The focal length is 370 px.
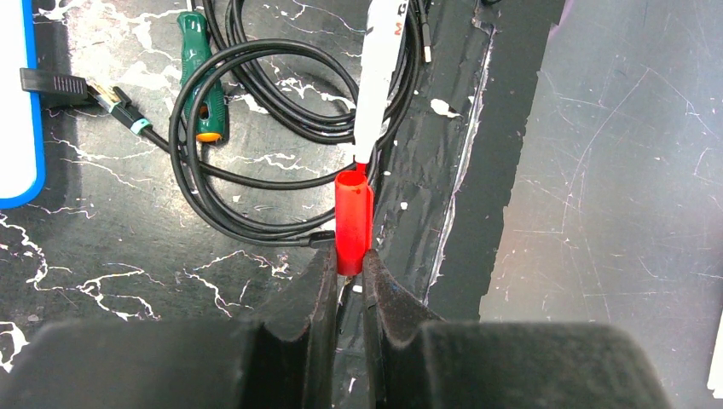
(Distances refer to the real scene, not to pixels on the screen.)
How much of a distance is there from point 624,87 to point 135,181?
1.472 ft

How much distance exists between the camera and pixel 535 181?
0.336 metres

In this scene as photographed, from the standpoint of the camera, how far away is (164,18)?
25.9 cm

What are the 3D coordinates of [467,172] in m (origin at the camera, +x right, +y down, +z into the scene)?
(0.097, -0.031, 0.318)

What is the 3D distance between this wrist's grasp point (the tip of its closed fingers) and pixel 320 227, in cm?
13.8

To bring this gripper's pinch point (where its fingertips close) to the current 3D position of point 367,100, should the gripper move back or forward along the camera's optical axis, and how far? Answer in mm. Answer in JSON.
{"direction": "back", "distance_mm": 43}

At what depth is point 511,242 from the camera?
32.9 centimetres

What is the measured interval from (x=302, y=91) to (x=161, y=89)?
0.327ft

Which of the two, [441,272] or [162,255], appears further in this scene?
[441,272]

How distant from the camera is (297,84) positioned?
283 mm

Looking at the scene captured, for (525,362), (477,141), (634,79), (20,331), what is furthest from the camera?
(634,79)

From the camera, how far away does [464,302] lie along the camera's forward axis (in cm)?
31.7

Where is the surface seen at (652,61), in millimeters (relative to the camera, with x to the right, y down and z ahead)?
(307, -151, 374)

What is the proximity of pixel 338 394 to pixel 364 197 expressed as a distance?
22.5cm

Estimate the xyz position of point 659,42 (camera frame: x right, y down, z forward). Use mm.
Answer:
(315, -172, 377)

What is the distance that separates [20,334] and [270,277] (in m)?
0.163

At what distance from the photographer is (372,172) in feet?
0.929

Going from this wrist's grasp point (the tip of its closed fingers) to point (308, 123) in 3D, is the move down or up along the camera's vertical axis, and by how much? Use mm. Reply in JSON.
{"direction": "up", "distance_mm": 81}

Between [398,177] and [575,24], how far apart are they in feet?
0.770

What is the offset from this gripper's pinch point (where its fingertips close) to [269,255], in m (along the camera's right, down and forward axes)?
(-0.062, 0.018, 0.128)

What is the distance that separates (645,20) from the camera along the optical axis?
37.2cm

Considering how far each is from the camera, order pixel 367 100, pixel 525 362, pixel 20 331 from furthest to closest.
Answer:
pixel 20 331 > pixel 367 100 > pixel 525 362

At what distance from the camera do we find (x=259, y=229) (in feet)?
0.883

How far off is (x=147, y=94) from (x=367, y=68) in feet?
0.718

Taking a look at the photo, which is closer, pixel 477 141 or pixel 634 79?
pixel 477 141

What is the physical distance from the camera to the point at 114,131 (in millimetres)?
251

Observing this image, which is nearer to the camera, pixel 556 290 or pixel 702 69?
pixel 556 290
